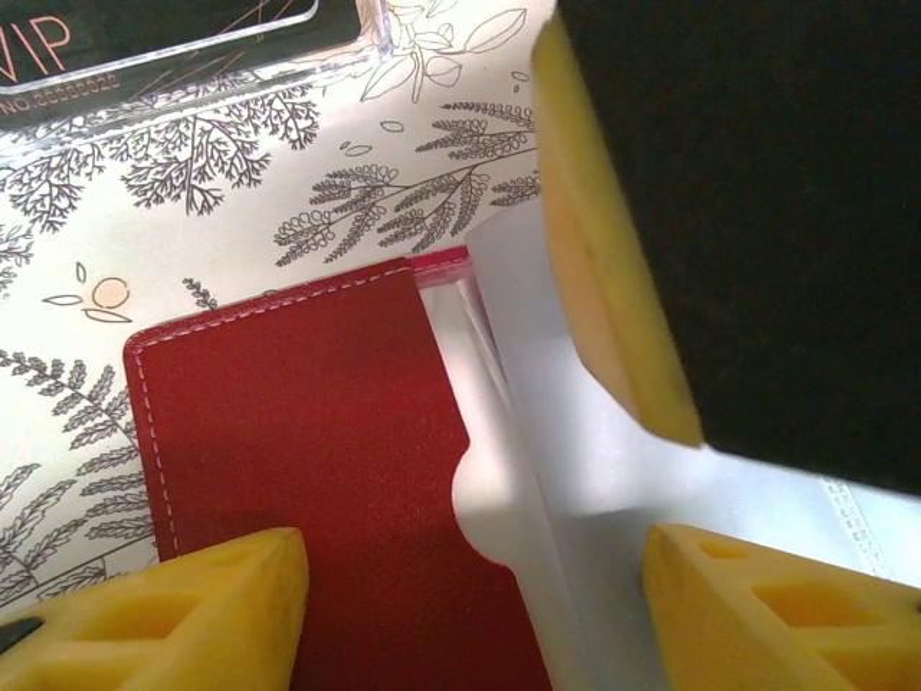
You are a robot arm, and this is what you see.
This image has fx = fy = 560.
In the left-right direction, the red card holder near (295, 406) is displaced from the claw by 3.4 cm to the left.
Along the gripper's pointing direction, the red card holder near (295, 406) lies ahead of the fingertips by 2.2 cm.
